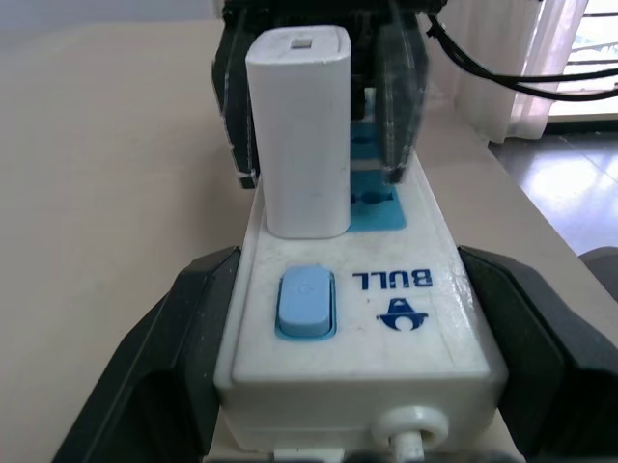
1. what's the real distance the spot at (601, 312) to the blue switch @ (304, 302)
108 mm
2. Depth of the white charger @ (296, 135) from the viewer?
86 mm
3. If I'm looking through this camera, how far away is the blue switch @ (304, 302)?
80 mm
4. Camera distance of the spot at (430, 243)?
98 mm
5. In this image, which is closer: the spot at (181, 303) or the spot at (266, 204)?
The spot at (181, 303)
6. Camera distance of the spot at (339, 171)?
93 mm
